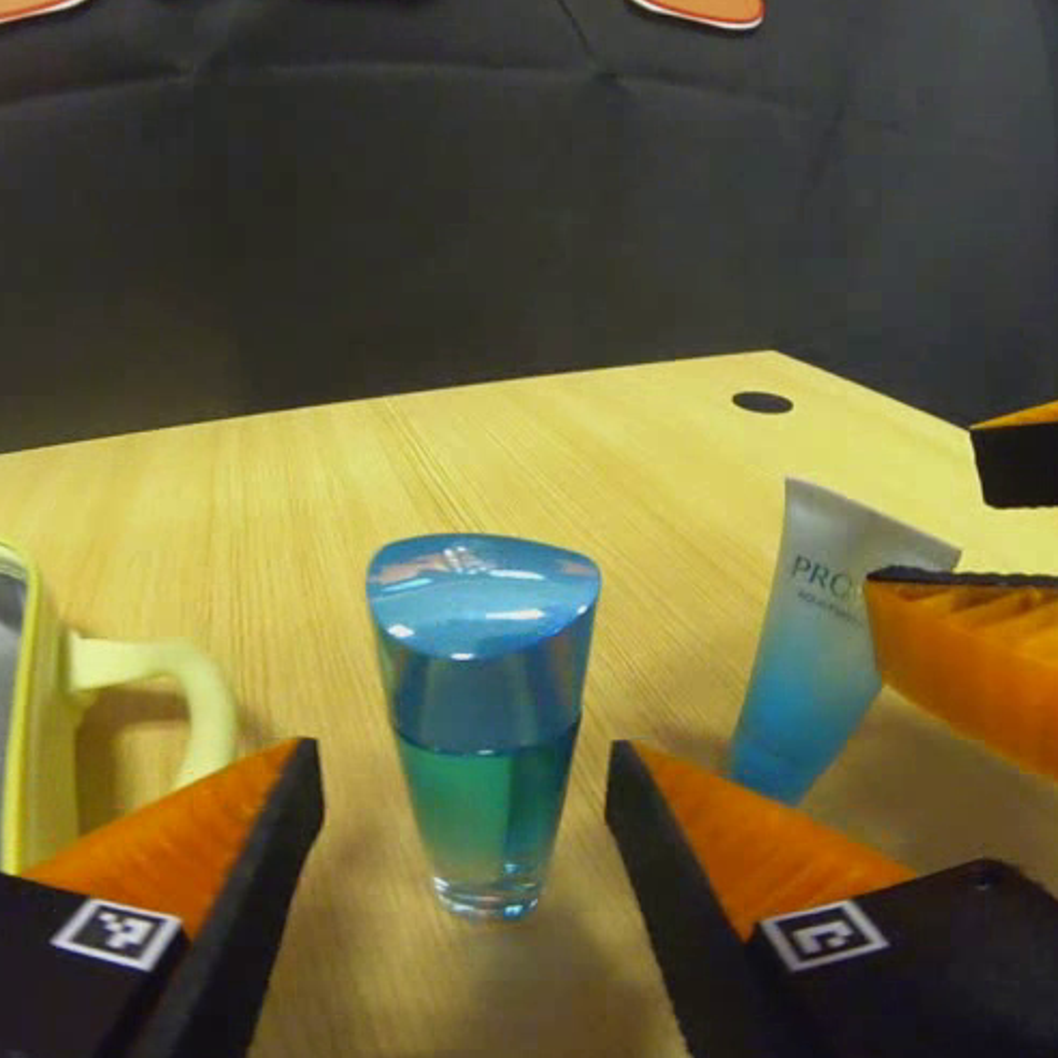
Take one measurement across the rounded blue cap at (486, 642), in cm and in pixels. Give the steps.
True size ≈ 3.3 cm
Endpoints: (377, 642), (588, 642)
Size in the image = 588 - 377 = 211 px
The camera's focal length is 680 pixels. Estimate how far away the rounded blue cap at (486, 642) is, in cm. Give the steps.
Depth = focal length × true size / size in the image = 680 × 3.3 / 211 = 10.6 cm
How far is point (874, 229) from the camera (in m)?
0.636
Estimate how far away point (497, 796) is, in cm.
11.4
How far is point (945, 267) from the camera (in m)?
0.699
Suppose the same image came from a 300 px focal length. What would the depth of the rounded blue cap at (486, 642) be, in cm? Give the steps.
Depth = focal length × true size / size in the image = 300 × 3.3 / 211 = 4.7 cm
